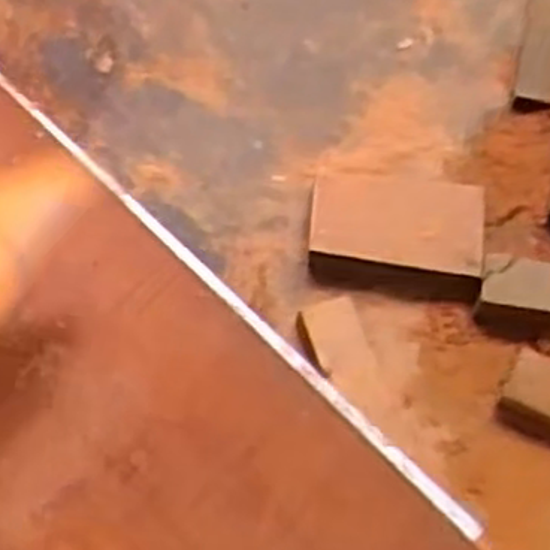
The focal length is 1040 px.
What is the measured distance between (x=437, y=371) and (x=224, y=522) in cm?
67.4

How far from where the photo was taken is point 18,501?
18.77 inches

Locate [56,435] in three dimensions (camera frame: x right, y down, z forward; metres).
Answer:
(-0.105, 0.077, 0.490)

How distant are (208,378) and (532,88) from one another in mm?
826

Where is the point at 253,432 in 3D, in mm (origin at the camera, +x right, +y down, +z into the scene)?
(-10, 74, 488)

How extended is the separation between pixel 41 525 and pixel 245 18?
90.7 cm

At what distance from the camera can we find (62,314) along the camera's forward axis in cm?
51.3

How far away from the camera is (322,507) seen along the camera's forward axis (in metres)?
0.48

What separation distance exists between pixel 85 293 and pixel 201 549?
14.0 centimetres

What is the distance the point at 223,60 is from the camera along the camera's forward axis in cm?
125.3

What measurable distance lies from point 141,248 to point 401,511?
7.17 inches

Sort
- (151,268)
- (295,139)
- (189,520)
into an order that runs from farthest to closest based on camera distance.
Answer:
(295,139) → (151,268) → (189,520)

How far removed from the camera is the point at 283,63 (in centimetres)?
124.5

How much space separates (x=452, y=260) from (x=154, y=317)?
2.094 ft

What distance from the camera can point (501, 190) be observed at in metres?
1.19

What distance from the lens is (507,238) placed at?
1167 millimetres

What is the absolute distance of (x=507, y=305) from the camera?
1.09 m

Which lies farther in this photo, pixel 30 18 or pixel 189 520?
pixel 30 18

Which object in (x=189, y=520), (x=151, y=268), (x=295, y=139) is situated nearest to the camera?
(x=189, y=520)

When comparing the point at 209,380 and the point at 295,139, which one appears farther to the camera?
the point at 295,139

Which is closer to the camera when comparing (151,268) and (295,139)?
(151,268)

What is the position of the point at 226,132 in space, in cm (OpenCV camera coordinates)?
(-5.7, -16.4, 122.0)

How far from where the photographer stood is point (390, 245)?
1.11m
